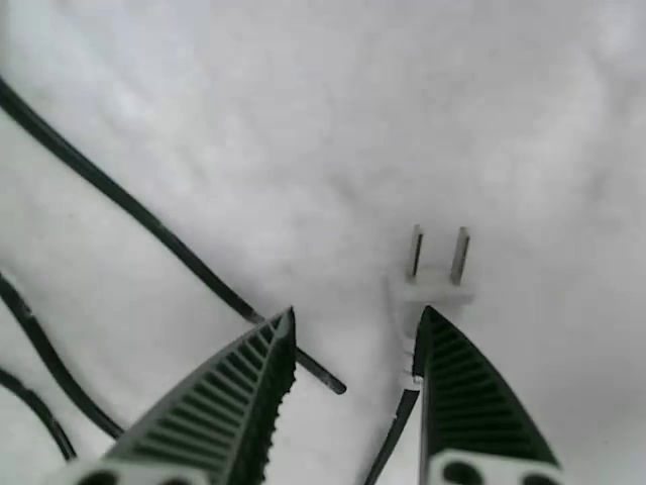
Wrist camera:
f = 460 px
What's the camera depth reading for the white two-prong plug at (436, 274) in centimeters?
=> 13.2cm
Depth of point (50, 442) from the viewer in centimeters?
=> 15.9cm
How far off is point (566, 152) from whoever took this picture in centimeters?
=> 11.6cm
Who's closer to the camera, point (153, 188) or point (135, 433)?
=> Point (135, 433)
Give an estimate of the distance between point (153, 188) and the white two-prong plug at (436, 274). Use centimeters.
=> 8.1cm
Point (612, 313) or point (289, 132): which one is nearer the camera?
=> Point (289, 132)
Please give distance of point (566, 152) from point (289, 132). Use centimeters.
=> 7.0cm
